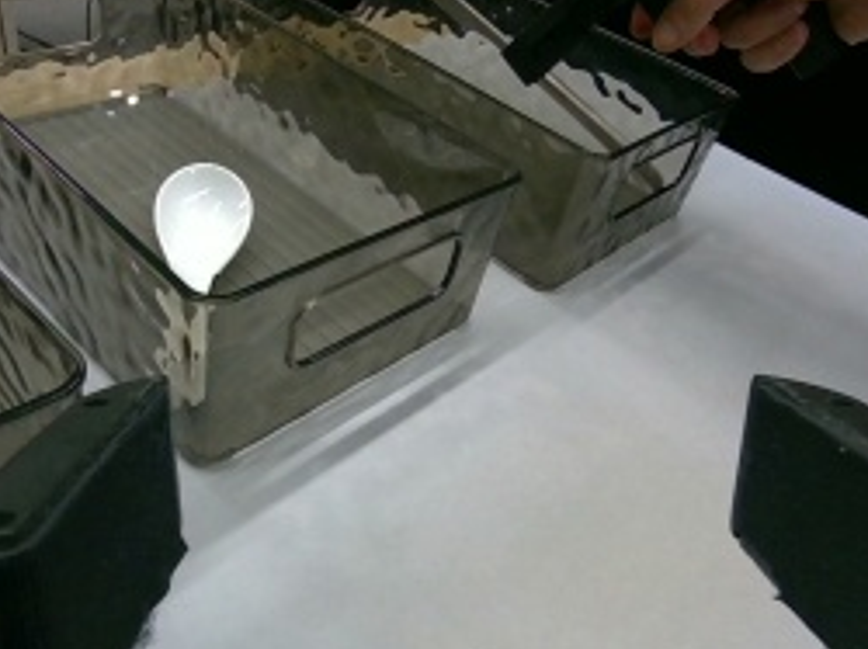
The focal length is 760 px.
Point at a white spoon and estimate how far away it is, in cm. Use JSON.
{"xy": [203, 199], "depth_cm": 33.8}
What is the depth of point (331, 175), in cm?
37.6
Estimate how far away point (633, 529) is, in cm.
27.6
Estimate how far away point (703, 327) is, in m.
0.380
